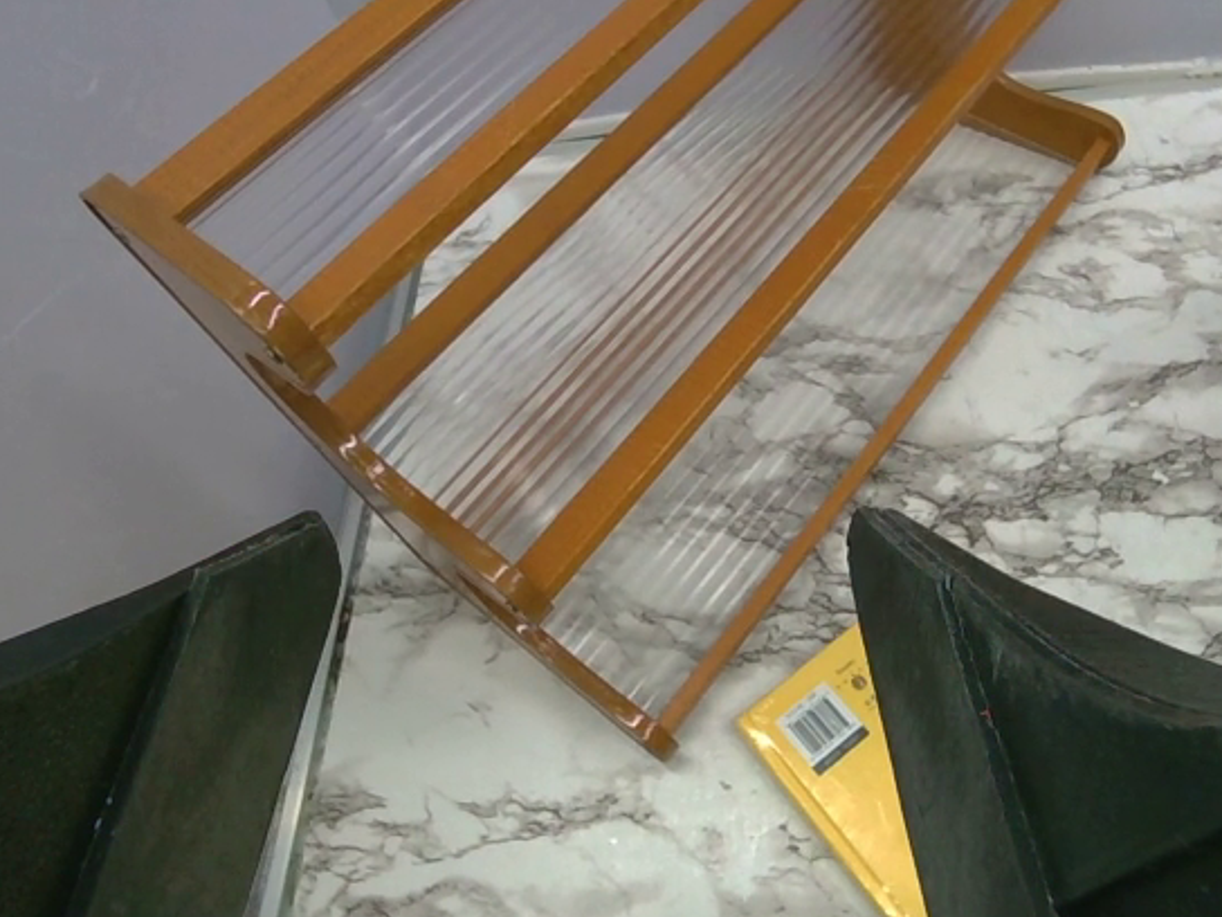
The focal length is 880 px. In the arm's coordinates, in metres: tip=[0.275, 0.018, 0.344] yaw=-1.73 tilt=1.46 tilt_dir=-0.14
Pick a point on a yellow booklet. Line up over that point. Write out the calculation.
Yellow booklet: at (814, 731)
Going straight down, the gripper lands at: (730, 834)
Offset right in the image: about 0.044 m
Offset up in the image: about 0.042 m
Image right, in the arm's axes = (cos(yaw), sin(yaw)) = (cos(-1.73), sin(-1.73)) = (-0.159, -0.987)
Image up, in the arm's axes = (-sin(yaw), cos(yaw)) = (0.987, -0.159)
Move = offset right * image right + offset up * image up = 0.044 * (-0.159, -0.987) + 0.042 * (0.987, -0.159) = (0.034, -0.050) m
New position = tip + move = (0.275, 0.018) + (0.034, -0.050) = (0.309, -0.032) m
Length of the move = sqrt(0.034^2 + (-0.050)^2) = 0.060 m
Lined up to begin with (within 0.02 m)? 0.060 >= 0.02, so no
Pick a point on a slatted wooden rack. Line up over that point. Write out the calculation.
Slatted wooden rack: at (533, 412)
Going straight down, the gripper lands at: (730, 834)
Offset right in the image: about -0.110 m
Offset up in the image: about 0.250 m
Image right, in the arm's axes = (cos(yaw), sin(yaw)) = (cos(-1.73), sin(-1.73)) = (-0.159, -0.987)
Image up, in the arm's axes = (-sin(yaw), cos(yaw)) = (0.987, -0.159)
Move = offset right * image right + offset up * image up = -0.110 * (-0.159, -0.987) + 0.250 * (0.987, -0.159) = (0.264, 0.069) m
New position = tip + move = (0.275, 0.018) + (0.264, 0.069) = (0.539, 0.087) m
Length of the move = sqrt(0.264^2 + 0.069^2) = 0.273 m
Lined up to begin with (within 0.02 m)? 0.273 >= 0.02, so no
